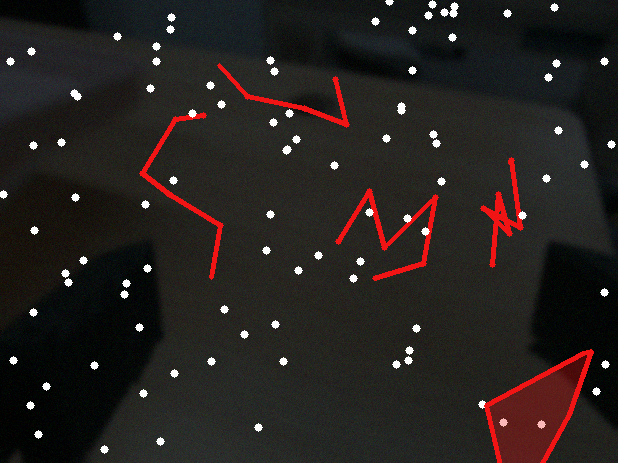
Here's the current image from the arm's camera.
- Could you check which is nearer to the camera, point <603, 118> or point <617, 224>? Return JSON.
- {"answer": "point <617, 224>"}
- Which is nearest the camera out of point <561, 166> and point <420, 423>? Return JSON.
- {"answer": "point <420, 423>"}
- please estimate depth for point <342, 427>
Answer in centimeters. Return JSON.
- {"answer_cm": 19.1}
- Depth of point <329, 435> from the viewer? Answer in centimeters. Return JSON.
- {"answer_cm": 18.8}
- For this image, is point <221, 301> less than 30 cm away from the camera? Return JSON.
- {"answer": true}
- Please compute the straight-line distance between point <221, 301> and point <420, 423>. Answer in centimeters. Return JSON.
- {"answer_cm": 12.2}
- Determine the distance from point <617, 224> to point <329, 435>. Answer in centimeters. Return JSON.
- {"answer_cm": 130.9}
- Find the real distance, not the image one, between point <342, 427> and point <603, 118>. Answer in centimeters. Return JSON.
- {"answer_cm": 157.1}
